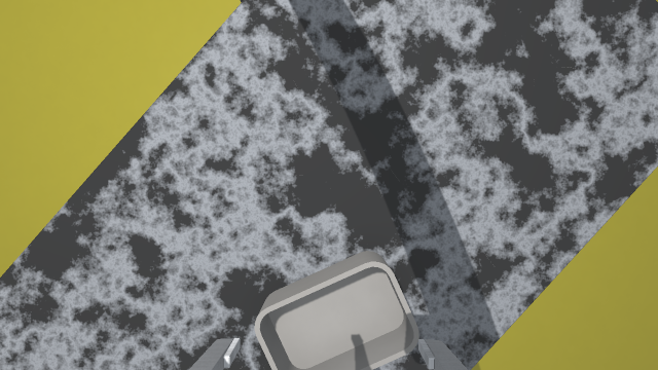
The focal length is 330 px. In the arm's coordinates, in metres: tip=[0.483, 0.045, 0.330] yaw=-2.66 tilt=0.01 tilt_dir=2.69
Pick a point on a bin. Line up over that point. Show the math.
Bin: pixel (338, 319)
Going straight down, the gripper lands at: (327, 229)
Offset right in the picture ~ 0.014 m
Offset up in the picture ~ -0.110 m
Picture right, in the arm's axes = (cos(yaw), sin(yaw)) = (cos(-2.66), sin(-2.66)) = (-0.886, -0.463)
Picture up, in the arm's axes = (-sin(yaw), cos(yaw)) = (0.463, -0.886)
Move = offset right * picture right + offset up * picture up = 0.014 * (-0.886, -0.463) + (-0.110) * (0.463, -0.886) = (-0.063, 0.091) m
Target = tip + move = (0.483, 0.045) + (-0.063, 0.091) = (0.420, 0.136) m
Length of the move = sqrt((-0.063)**2 + 0.091**2) = 0.111 m
Already lined up (within 0.02 m)? 0.111 >= 0.02, so no
